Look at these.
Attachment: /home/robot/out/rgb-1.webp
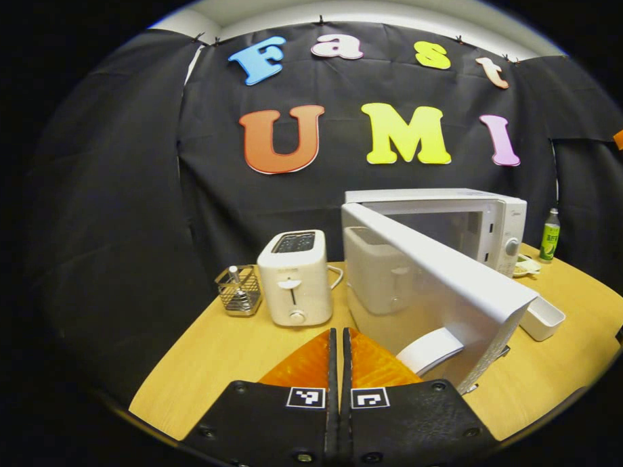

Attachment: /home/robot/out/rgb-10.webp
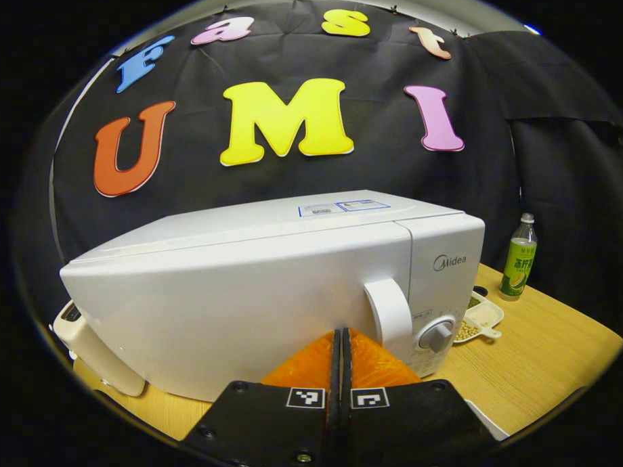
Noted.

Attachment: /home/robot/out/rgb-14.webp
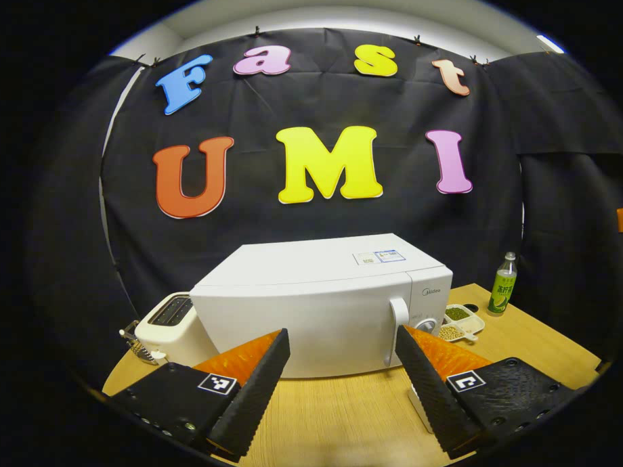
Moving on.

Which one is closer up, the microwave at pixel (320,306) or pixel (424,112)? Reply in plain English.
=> It's the microwave at pixel (320,306).
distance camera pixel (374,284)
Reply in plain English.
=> About 27.1 cm from the camera.
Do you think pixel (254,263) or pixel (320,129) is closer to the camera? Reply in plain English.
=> Pixel (254,263) sits closer.
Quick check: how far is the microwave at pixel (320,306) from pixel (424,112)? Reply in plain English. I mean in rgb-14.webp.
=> That's roughly 85.6 cm.
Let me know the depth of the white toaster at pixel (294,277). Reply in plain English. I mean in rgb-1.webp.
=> The white toaster at pixel (294,277) sits about 34.5 cm away.
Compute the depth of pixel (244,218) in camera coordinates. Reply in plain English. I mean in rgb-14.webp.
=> Close to 66.6 cm.
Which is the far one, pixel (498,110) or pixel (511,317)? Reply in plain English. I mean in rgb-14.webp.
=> Pixel (498,110).
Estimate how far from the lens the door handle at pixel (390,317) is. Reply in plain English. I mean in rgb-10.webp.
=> Somewhere near 10.9 cm.
